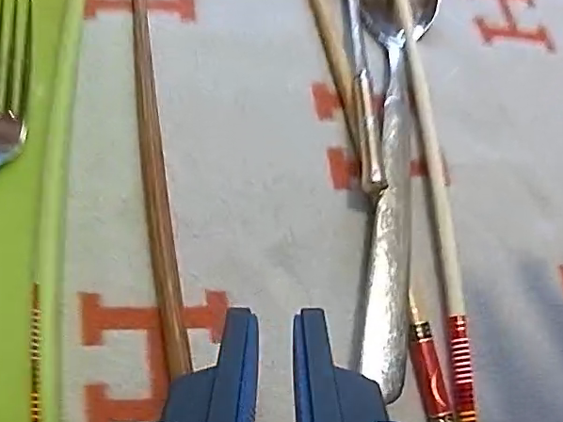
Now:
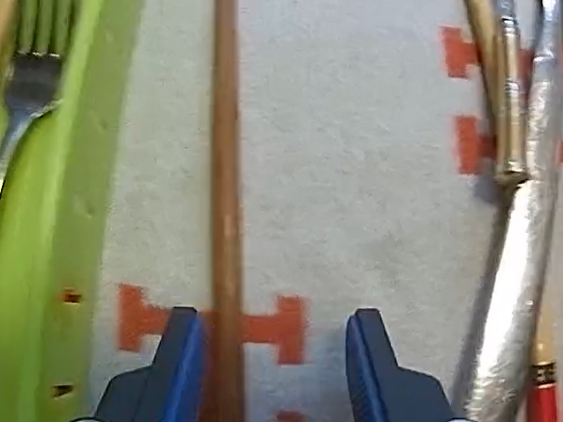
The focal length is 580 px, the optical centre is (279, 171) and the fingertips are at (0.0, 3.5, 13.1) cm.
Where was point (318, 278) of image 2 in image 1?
[234, 275]
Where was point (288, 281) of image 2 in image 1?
[212, 279]
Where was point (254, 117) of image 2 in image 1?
[173, 156]
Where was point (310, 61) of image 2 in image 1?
[212, 112]
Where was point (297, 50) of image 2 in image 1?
[202, 104]
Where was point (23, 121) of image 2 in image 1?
out of view
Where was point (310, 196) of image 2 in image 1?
[221, 214]
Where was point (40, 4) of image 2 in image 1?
out of view
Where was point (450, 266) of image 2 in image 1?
[334, 258]
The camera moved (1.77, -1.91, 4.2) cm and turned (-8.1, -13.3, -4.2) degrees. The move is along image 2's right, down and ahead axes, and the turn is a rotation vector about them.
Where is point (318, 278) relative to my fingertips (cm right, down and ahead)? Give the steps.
In image 1: (234, 275)
Lens distortion: small
With the camera's turn undone = (234, 275) rotated by (8.1, 13.3, 4.2) degrees = (365, 194)
Shift in y = 194 - 278 = -84 px
Pixels from centre = 194 - 171 = 23 px
Depth = (focal length × move down - pixels from centre × move ahead) / shift = (580 × (-1.91) - 23 × 4.2) / (-84) = (-1107.8 - 96.6) / (-84) = -1204.4 / (-84) = 14.3 cm
Right of the camera = (x - centre x) × depth / focal length = (318 - 279) × 14.3 / 580 = 1.0 cm
Down from the camera = (y - centre y) × depth / focal length = (278 - 171) × 14.3 / 580 = 2.6 cm
From the fingertips = (right, down, depth) - fingertips = (1.0, 2.6, 14.3) - (0.0, 3.5, 13.1) = (1.0, -0.9, 1.2) cm
Between the fingers? no
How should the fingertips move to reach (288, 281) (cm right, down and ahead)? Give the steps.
In image 1: (212, 279)
Lens distortion: small
With the camera's turn undone = (212, 279) rotated by (8.1, 13.3, 4.2) degrees = (343, 195)
Shift in y = 195 - 281 = -86 px
Pixels from centre = 195 - 171 = 24 px
Depth = (focal length × move down - pixels from centre × move ahead) / shift = (580 × (-1.91) - 24 × 4.2) / (-86) = (-1107.8 - 100.8) / (-86) = -1208.6 / (-86) = 14.1 cm
Right of the camera = (x - centre x) × depth / focal length = (288 - 279) × 14.1 / 580 = 0.2 cm
Down from the camera = (y - centre y) × depth / focal length = (281 - 171) × 14.1 / 580 = 2.7 cm
From the fingertips = (right, down, depth) - fingertips = (0.2, 2.7, 14.1) - (0.0, 3.5, 13.1) = (0.2, -0.8, 1.0) cm
Between the fingers? maybe
